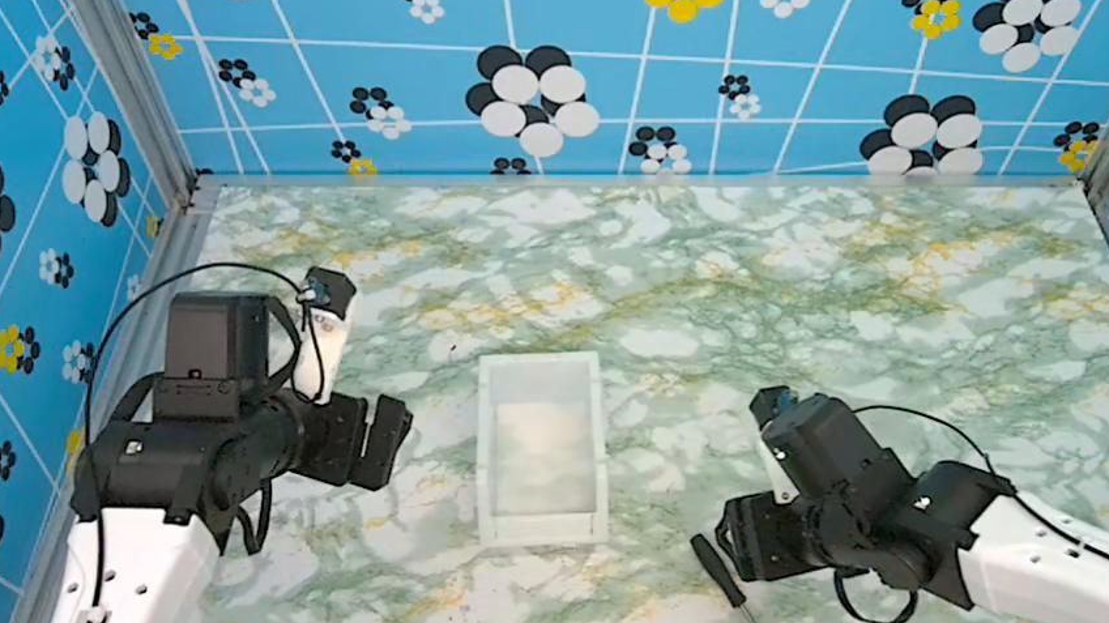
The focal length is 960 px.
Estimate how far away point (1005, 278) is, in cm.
112.3
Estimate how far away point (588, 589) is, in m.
0.898
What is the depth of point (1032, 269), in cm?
113.3
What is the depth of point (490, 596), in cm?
89.3
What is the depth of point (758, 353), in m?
1.062
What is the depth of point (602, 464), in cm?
89.6
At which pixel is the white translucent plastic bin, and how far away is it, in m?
(544, 453), 0.982 m
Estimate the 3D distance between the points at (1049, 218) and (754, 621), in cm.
64.7
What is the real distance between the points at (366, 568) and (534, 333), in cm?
31.0
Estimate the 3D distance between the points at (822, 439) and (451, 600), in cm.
41.7
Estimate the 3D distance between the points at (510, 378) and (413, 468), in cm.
13.7
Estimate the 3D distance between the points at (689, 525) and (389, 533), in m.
0.291
